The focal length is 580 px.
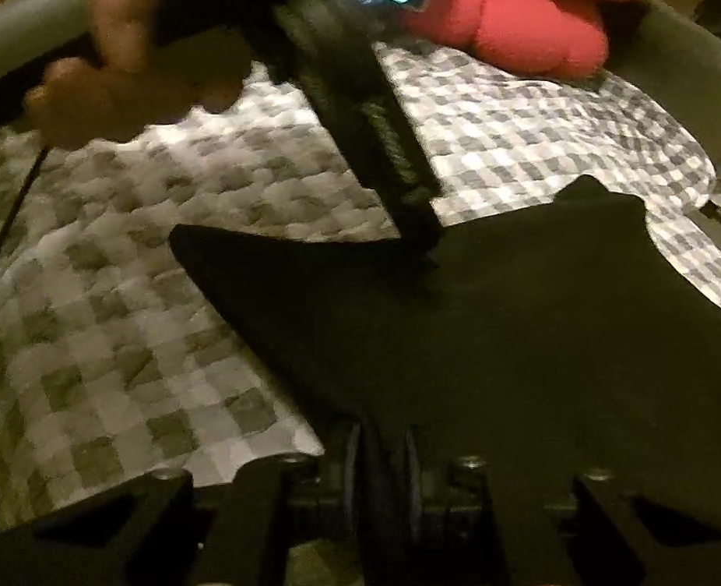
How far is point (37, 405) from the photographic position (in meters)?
0.191

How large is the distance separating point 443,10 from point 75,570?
608mm

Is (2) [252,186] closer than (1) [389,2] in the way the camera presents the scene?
Yes

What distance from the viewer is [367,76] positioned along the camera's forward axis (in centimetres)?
15.3

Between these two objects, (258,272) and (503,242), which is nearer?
(258,272)

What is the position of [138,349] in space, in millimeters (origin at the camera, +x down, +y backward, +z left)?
(22, -218, 88)

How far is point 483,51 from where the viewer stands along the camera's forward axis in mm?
585

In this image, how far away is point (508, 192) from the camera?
15.05 inches

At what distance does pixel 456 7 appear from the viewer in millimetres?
555

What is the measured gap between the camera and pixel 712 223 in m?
1.441

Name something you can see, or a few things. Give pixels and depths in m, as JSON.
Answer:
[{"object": "garment", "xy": [537, 353], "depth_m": 0.260}]

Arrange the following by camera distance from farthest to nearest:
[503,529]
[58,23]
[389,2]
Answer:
[389,2], [58,23], [503,529]

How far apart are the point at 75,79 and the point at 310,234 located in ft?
0.511

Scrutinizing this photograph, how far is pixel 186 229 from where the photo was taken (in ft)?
0.872

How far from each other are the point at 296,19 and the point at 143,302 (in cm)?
14.2

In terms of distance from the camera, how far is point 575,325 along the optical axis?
28.1 centimetres

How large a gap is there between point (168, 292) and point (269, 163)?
0.118 meters

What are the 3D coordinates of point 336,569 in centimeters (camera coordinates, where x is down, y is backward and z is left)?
(8.7, -16.9, 0.8)
